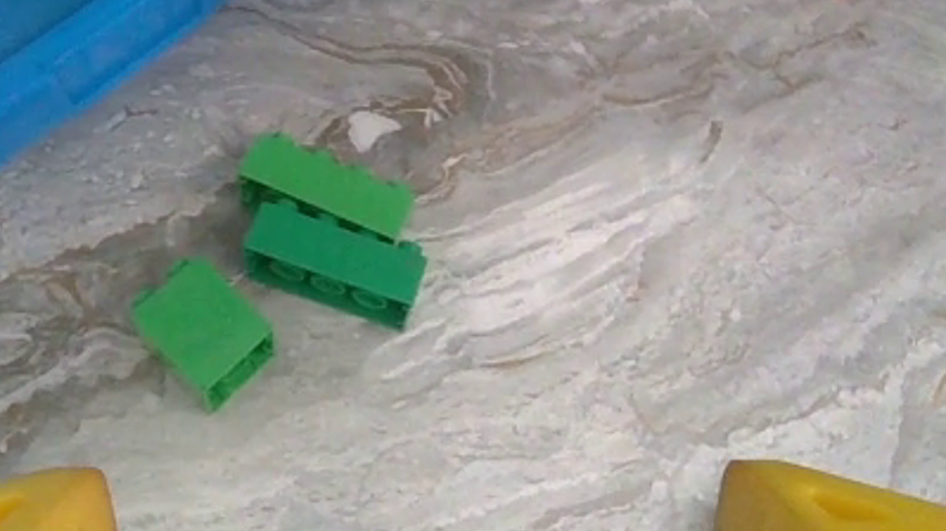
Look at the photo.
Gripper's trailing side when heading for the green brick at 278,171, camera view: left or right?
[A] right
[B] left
A
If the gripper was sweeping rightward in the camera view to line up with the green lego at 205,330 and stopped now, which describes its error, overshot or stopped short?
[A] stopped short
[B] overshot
B
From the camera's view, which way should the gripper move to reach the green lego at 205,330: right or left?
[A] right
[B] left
B
